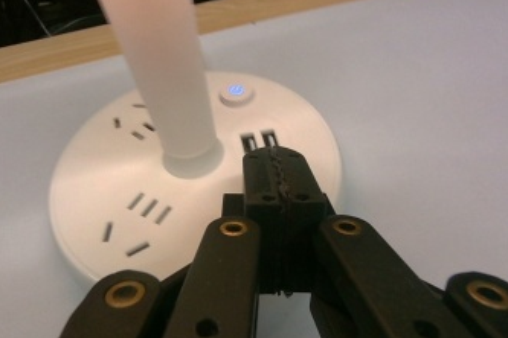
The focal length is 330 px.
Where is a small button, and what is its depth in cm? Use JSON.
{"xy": [235, 93], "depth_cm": 15.3}
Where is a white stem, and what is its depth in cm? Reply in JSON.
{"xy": [159, 66], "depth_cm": 9.2}
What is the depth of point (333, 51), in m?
0.22
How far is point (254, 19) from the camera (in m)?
0.29
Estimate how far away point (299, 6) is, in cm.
29.7
